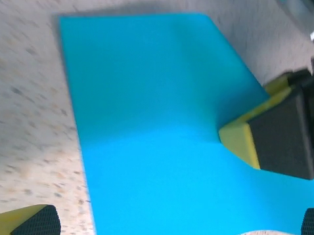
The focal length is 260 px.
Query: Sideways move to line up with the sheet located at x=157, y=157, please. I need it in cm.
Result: left: 1.8 cm
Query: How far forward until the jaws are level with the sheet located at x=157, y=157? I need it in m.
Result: 0.097 m
